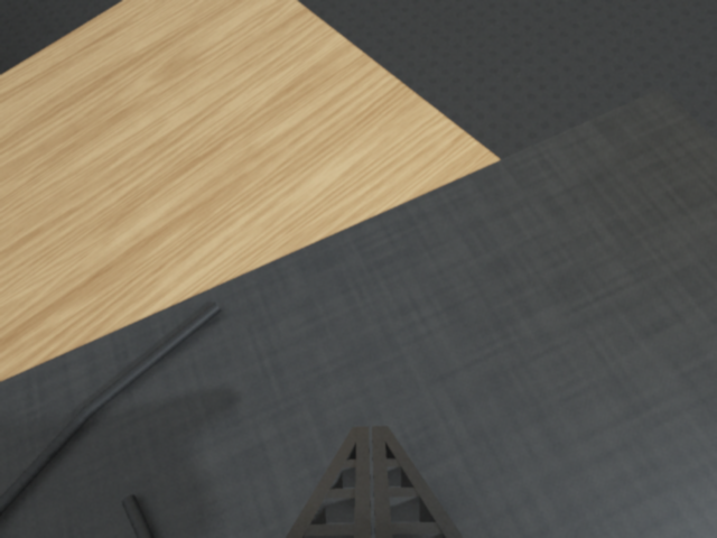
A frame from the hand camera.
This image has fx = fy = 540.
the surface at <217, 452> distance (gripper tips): 8.3 cm
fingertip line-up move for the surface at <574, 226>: right by 8.4 cm, up by 4.2 cm
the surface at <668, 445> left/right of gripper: right
